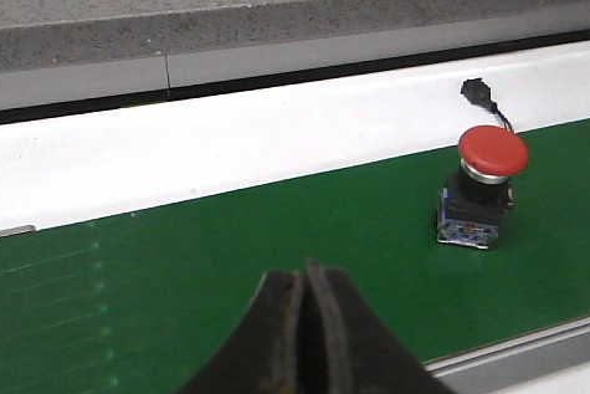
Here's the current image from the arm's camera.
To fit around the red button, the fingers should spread 4 cm.
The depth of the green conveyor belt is 33 cm.
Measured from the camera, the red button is 34 cm away.
